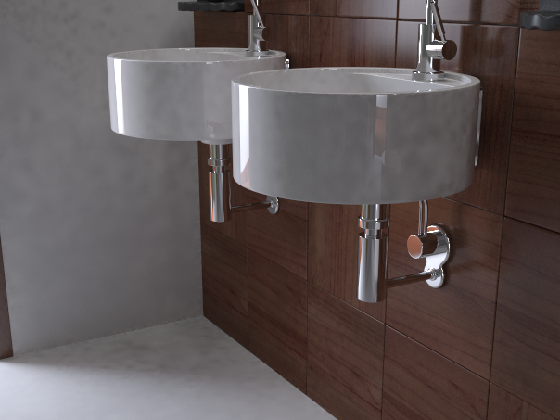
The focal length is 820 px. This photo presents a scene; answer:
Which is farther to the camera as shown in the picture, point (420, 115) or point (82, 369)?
point (82, 369)

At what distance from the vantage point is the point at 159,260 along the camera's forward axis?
8.27 ft

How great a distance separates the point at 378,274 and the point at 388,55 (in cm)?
45

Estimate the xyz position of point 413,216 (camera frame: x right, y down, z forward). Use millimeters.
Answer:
(266, 13, 1641)

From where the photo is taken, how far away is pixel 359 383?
1.89 m

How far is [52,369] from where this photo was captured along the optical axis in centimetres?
227

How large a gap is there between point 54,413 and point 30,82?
2.87 feet

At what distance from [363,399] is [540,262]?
67cm

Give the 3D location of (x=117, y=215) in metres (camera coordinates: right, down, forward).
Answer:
(-0.48, 0.02, 2.42)

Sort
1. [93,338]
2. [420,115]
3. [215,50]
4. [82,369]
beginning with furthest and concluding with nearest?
[93,338], [82,369], [215,50], [420,115]

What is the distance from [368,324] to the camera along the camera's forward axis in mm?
1829

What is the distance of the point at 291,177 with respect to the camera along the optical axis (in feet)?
4.15

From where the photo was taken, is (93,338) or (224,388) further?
(93,338)

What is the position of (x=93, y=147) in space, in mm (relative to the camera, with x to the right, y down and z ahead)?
(-531, -176, 2336)

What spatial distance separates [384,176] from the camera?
1236 millimetres

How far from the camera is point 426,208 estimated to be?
1.54m

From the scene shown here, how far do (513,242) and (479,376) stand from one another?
0.28 metres

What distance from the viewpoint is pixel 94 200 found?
7.78ft

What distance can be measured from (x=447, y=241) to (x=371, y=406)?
1.68ft

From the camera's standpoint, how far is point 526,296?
141cm

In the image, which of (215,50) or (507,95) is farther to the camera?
(215,50)

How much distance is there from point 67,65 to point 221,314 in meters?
0.86

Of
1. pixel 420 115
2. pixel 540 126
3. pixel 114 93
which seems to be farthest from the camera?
pixel 114 93
